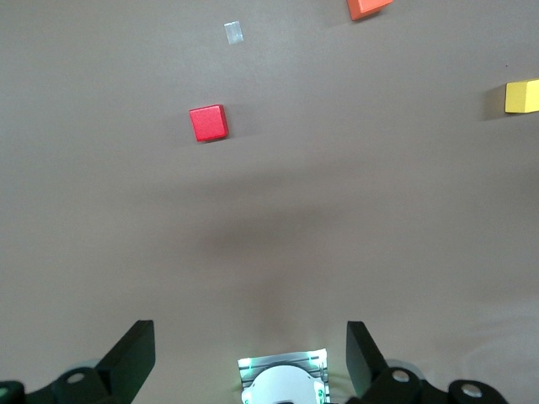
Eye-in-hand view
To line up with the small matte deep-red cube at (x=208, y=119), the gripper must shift left.
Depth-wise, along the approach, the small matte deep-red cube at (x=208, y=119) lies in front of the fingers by 14.2 inches.
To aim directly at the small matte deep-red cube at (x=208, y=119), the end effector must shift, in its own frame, up.
